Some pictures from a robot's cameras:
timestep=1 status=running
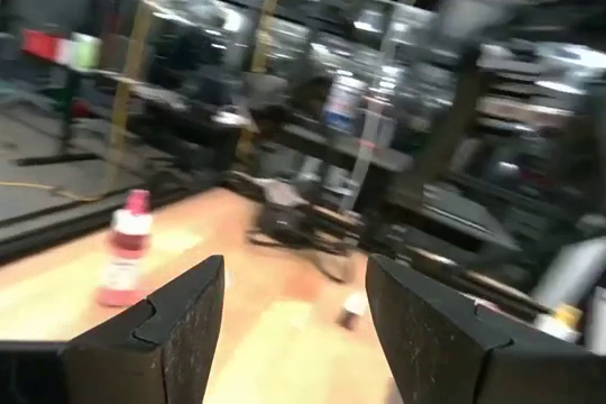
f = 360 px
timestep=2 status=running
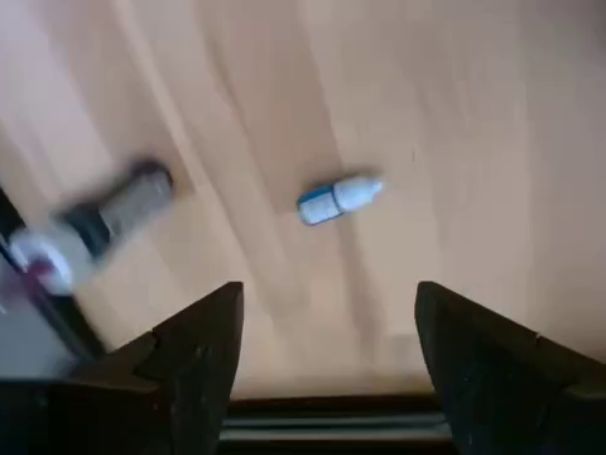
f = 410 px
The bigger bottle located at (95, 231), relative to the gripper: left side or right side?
left

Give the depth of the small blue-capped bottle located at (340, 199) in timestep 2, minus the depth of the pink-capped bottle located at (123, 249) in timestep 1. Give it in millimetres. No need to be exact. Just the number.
-119

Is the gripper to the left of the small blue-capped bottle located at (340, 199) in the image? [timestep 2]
yes

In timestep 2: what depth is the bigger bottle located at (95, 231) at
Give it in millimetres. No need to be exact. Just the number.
194

